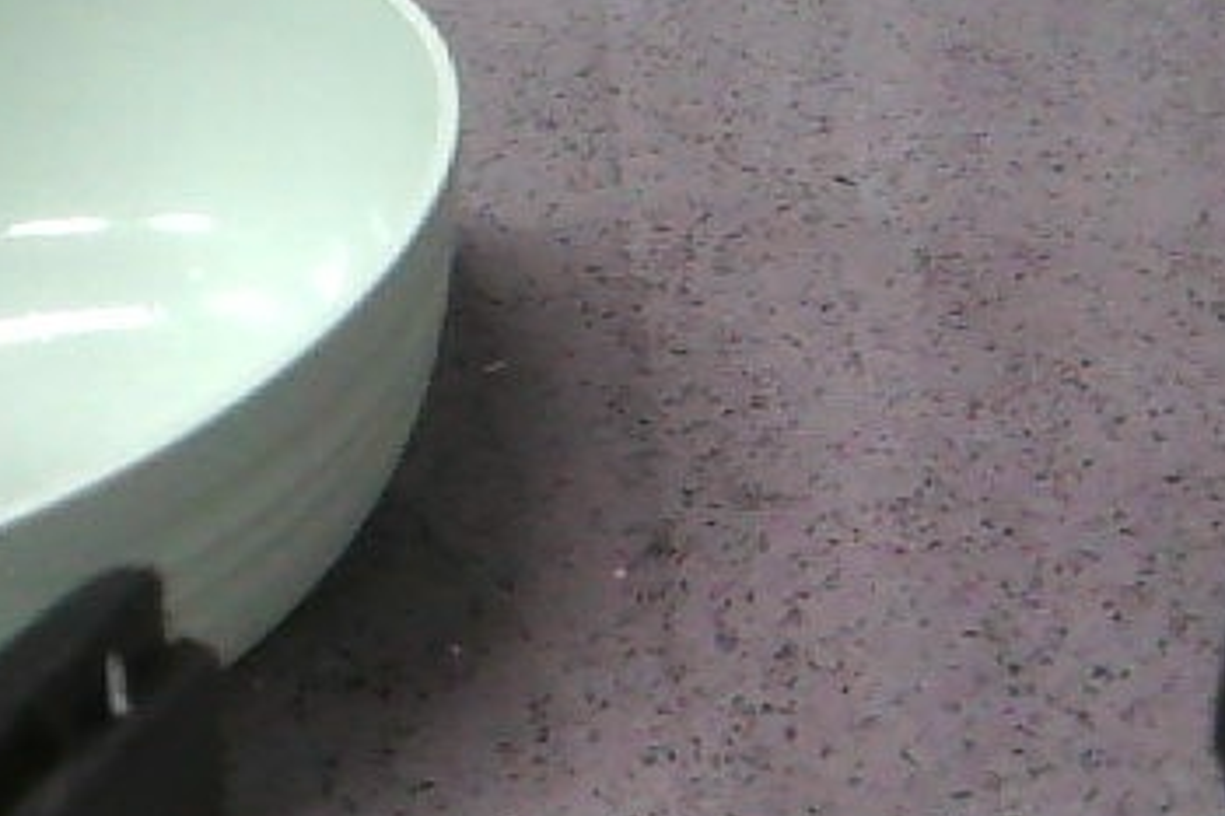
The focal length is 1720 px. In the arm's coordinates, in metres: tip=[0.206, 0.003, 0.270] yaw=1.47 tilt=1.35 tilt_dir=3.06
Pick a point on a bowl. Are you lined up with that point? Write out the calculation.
Bowl: at (12, 246)
Spot straight below the gripper: below the picture
Error right in the picture ≈ -0.163 m
Error up in the picture ≈ 0.239 m
Picture right, in the arm's axes = (cos(yaw), sin(yaw)) = (cos(1.47), sin(1.47)) = (0.101, 0.995)
Picture up, in the arm's axes = (-sin(yaw), cos(yaw)) = (-0.995, 0.101)
Move = error right · picture right + error up · picture up = -0.163 · (0.101, 0.995) + 0.239 · (-0.995, 0.101) = (-0.254, -0.138) m
New position = tip + move = (0.206, 0.003) + (-0.254, -0.138) = (-0.048, -0.135) m
Distance to move = √((-0.254)² + (-0.138)²) = 0.289 m
Lined up (within 0.02 m)? 0.289 ≥ 0.02, so no
